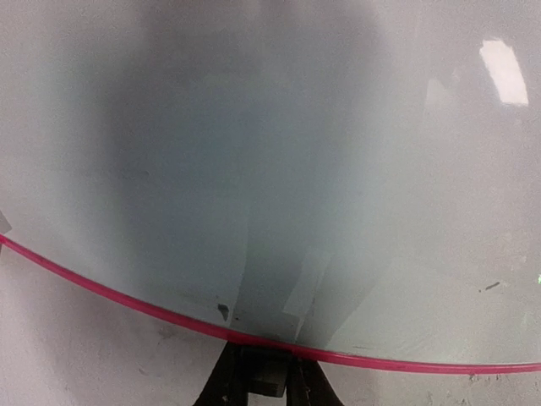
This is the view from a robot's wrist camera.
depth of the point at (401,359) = 0.091m
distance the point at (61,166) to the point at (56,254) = 0.043m
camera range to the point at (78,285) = 0.115m
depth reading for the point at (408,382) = 0.091m
